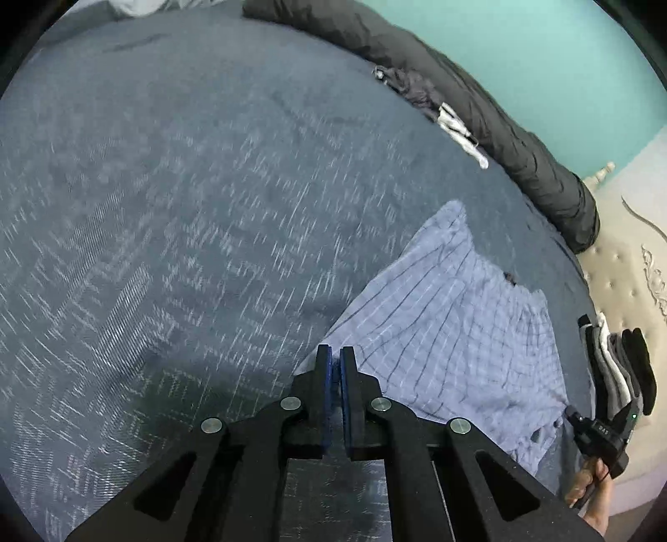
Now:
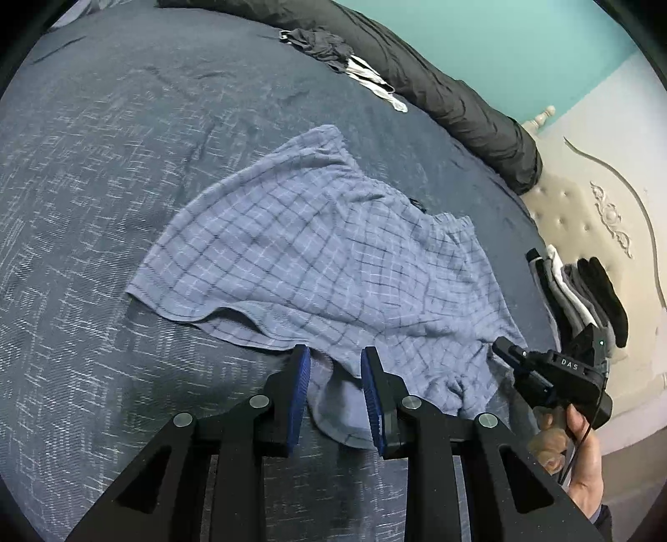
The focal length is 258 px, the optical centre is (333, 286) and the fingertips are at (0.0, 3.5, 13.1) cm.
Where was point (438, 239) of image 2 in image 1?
[521, 313]
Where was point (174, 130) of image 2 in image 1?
[330, 193]
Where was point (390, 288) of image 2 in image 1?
[486, 363]
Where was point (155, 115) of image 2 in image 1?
[303, 167]
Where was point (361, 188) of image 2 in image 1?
[474, 269]
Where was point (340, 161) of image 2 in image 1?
[463, 243]
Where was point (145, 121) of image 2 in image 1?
[295, 172]
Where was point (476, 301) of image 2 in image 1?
[541, 372]
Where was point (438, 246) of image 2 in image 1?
[520, 320]
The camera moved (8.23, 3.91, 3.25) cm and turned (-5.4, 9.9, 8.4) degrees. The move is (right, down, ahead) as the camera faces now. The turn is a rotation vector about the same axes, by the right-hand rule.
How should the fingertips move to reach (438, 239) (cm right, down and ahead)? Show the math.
Same point in image 1: (521, 313)
Lens distortion: too large to triangulate
Depth ≈ 27.1 cm
Right of the camera ≈ 11.8 cm
Down from the camera ≈ -5.3 cm
Offset = (right, down, depth) - fingertips = (11.8, -5.3, 27.1) - (0.0, 3.5, 13.1) = (11.8, -8.8, 14.0) cm
Is that point where the fingertips would close? no
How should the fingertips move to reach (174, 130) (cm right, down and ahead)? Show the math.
Same point in image 1: (330, 193)
Lens distortion: too large to triangulate
Depth ≈ 14.9 cm
Right of the camera ≈ -12.8 cm
Down from the camera ≈ -12.6 cm
Offset = (right, down, depth) - fingertips = (-12.8, -12.6, 14.9) - (0.0, 3.5, 13.1) = (-12.8, -16.1, 1.8) cm
Is that point where the fingertips would close? no
